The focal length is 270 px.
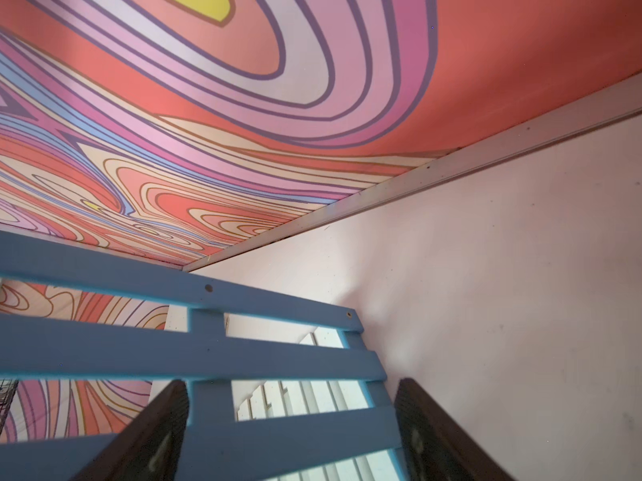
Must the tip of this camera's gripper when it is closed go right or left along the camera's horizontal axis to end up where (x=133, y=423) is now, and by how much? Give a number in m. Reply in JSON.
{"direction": "left", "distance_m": 0.042}

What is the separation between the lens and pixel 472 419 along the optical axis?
167 millimetres

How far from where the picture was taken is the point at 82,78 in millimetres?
207

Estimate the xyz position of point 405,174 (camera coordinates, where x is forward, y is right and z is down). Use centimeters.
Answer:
(26.6, 7.9, -5.9)

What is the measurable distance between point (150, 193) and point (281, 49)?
1.034 feet

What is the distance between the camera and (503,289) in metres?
0.17

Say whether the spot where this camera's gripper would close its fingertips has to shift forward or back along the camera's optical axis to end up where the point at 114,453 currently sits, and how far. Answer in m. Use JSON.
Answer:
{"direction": "back", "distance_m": 0.036}

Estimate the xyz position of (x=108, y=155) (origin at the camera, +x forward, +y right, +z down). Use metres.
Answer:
(0.305, -0.261, -0.097)

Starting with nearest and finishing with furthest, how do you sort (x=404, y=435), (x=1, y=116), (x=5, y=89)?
(x=404, y=435), (x=5, y=89), (x=1, y=116)

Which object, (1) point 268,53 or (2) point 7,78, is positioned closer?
(1) point 268,53

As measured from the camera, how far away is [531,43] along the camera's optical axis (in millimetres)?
162

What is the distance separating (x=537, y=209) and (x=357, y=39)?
14.3 cm

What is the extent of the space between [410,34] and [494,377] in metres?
0.19

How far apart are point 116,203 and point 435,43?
48.8cm

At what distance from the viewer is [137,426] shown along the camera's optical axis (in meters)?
0.07

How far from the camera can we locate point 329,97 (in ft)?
0.68

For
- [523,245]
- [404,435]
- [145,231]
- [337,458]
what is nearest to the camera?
[404,435]

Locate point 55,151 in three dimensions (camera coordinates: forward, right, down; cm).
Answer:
(30.5, -33.2, -10.4)

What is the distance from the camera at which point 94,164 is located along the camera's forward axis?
0.33 meters

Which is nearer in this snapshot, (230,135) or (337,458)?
(337,458)

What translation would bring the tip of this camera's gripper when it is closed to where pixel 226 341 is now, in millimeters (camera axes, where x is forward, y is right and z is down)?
(45, -42, 0)

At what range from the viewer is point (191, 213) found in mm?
431

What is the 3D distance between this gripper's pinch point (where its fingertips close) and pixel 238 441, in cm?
4.7

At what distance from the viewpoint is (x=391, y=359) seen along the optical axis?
21.3 centimetres

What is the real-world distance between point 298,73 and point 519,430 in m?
0.24

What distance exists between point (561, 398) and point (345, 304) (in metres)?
0.15

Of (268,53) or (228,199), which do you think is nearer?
(268,53)
